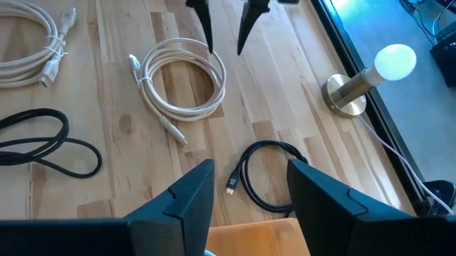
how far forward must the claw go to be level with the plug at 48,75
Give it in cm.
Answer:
22.1
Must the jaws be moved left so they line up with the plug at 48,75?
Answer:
Yes.
